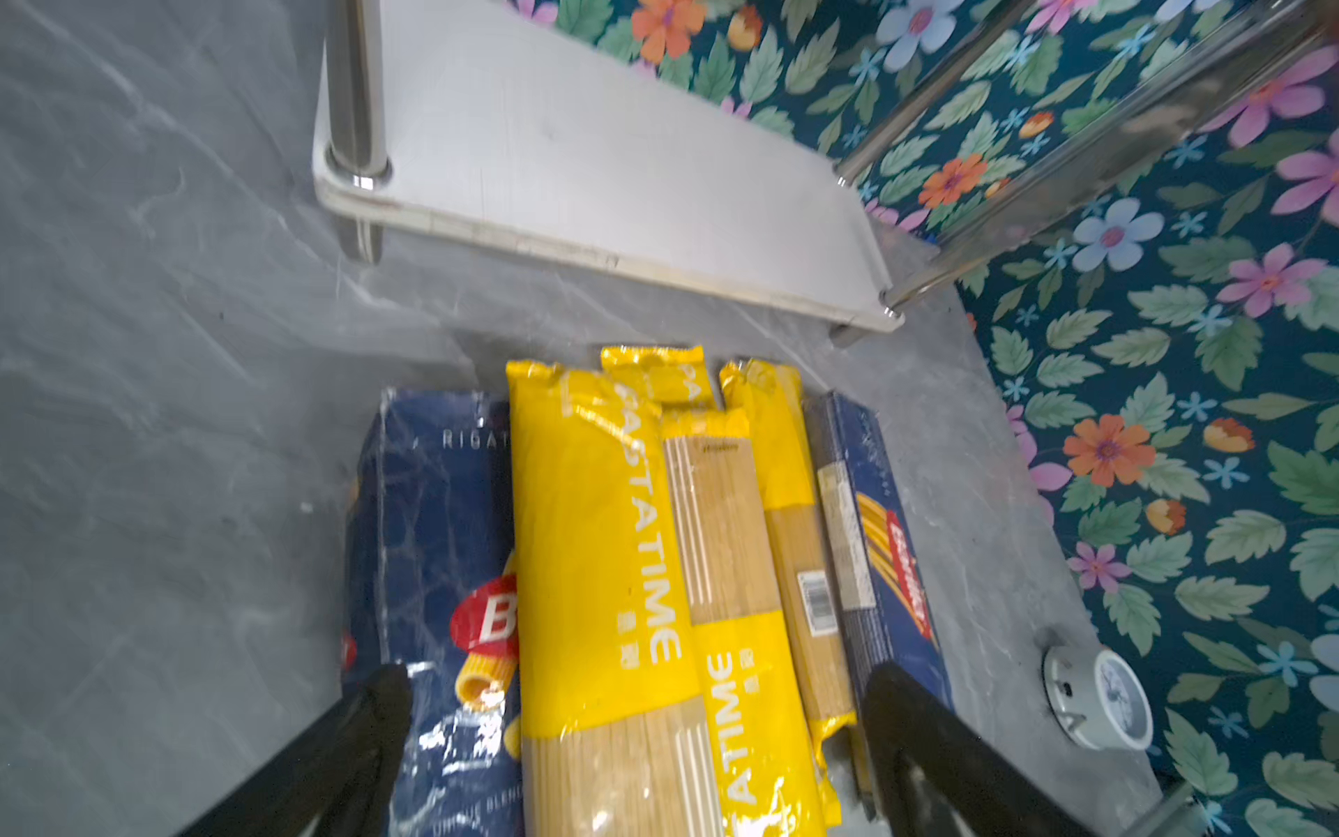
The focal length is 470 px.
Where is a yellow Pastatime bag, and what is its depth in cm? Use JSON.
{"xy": [616, 745], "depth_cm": 18.8}
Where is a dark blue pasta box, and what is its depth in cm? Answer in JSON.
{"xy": [881, 594], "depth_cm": 31.6}
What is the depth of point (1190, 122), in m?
0.301
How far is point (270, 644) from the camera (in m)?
0.214
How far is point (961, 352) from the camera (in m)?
0.671
